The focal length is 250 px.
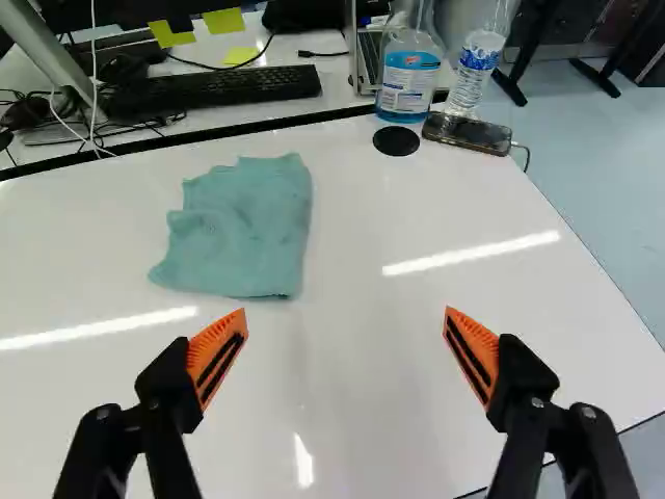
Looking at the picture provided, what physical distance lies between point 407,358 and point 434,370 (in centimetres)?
3.2

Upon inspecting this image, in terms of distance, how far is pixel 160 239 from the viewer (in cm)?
36.7

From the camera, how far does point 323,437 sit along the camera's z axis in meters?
0.25

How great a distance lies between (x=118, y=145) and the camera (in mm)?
472

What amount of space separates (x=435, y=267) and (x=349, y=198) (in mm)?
175

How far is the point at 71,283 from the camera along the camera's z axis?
1.084 ft

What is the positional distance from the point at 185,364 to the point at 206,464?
0.20 meters

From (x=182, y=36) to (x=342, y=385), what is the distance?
716 mm

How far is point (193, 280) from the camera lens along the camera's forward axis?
12.88 inches

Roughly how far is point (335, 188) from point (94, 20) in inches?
20.37

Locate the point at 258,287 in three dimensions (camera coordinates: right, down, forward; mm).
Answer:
(-107, 36, 315)

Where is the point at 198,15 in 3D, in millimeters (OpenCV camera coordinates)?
(-274, -466, 458)

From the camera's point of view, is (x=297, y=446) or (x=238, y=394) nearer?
(x=297, y=446)

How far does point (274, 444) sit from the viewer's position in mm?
245

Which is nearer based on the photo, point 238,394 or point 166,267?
point 238,394

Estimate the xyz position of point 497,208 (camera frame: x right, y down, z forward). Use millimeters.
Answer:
(249, -81, 396)

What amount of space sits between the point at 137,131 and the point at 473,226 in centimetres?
65.5

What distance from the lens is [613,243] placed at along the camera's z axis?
1284 millimetres

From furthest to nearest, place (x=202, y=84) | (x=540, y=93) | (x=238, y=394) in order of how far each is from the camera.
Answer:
(x=540, y=93) > (x=202, y=84) > (x=238, y=394)

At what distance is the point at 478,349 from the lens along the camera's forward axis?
0.13 meters

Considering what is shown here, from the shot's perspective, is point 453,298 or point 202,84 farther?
point 202,84

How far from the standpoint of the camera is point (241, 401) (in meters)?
0.26

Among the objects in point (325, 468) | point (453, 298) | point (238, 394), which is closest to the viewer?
point (325, 468)
